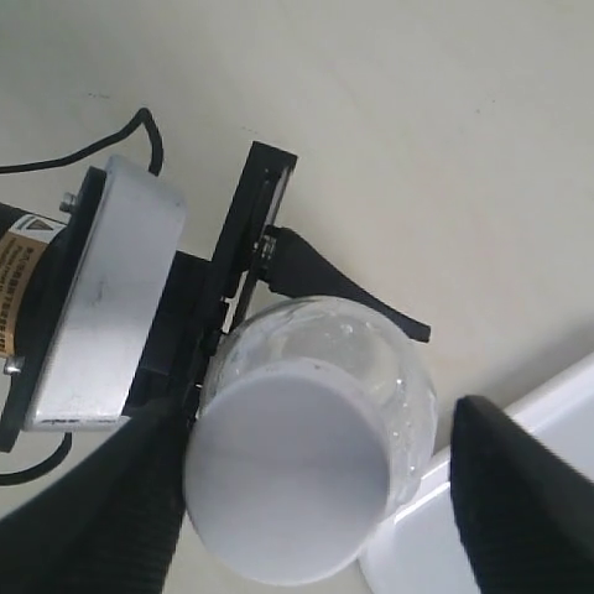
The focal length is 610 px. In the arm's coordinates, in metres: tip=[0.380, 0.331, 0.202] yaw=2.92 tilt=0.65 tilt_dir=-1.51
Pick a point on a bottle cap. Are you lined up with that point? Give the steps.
Bottle cap: at (292, 477)
Spot straight below the gripper: (323, 443)
Error right in the picture ≈ -0.001 m
Error up in the picture ≈ -0.005 m
Picture right, in the arm's axes = (cos(yaw), sin(yaw)) = (cos(2.92), sin(2.92)) = (-0.976, 0.220)
Picture up, in the arm's axes = (-sin(yaw), cos(yaw)) = (-0.220, -0.976)
Move = error right · picture right + error up · picture up = -0.001 · (-0.976, 0.220) + (-0.005) · (-0.220, -0.976) = (0.002, 0.005) m
Target = tip + move = (0.380, 0.331) + (0.002, 0.005) = (0.382, 0.336) m
Length of the move = √(0.002² + 0.005²) = 0.005 m
Lined up (within 0.02 m)? 0.005 < 0.02, so yes
